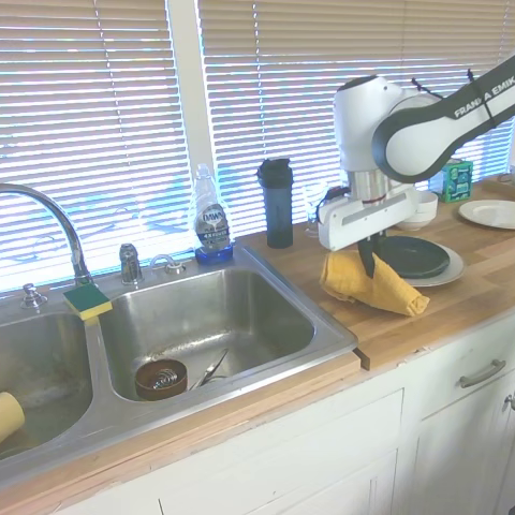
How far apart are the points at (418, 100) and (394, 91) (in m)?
0.04
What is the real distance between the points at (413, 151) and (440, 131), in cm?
4.0
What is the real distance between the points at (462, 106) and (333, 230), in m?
0.27
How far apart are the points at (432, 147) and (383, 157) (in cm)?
6.4
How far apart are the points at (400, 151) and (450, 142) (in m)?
0.06
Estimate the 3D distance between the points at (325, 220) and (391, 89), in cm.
22.1
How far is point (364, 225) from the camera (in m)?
0.73
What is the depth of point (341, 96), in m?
0.64
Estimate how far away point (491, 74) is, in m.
0.50
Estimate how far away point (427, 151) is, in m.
0.54
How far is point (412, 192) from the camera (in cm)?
75.9
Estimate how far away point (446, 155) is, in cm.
54.8
